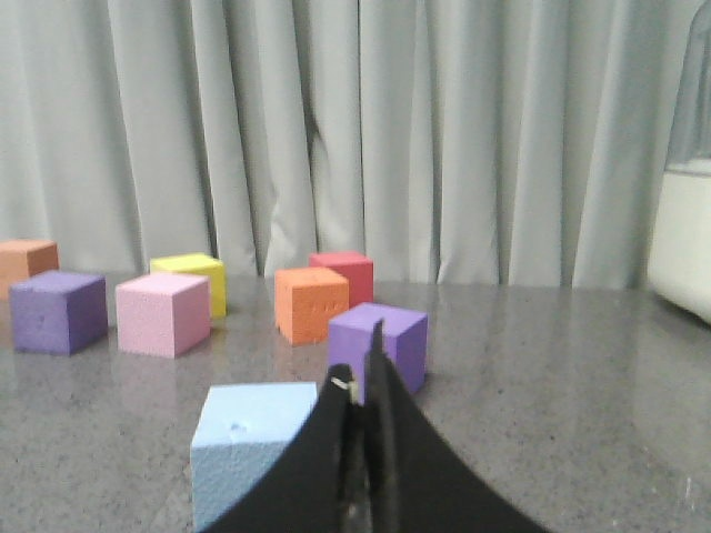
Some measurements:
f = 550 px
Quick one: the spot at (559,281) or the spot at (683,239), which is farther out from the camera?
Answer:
The spot at (559,281) sits farther back.
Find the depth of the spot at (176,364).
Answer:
Its depth is about 0.486 m.
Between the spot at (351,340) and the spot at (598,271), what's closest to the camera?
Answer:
It looks like the spot at (351,340) is nearer.
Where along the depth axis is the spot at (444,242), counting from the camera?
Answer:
0.782 m from the camera.
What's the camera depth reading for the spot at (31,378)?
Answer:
Somewhere near 0.454 m.
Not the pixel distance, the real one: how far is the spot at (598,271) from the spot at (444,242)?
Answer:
Just about 0.218 m.
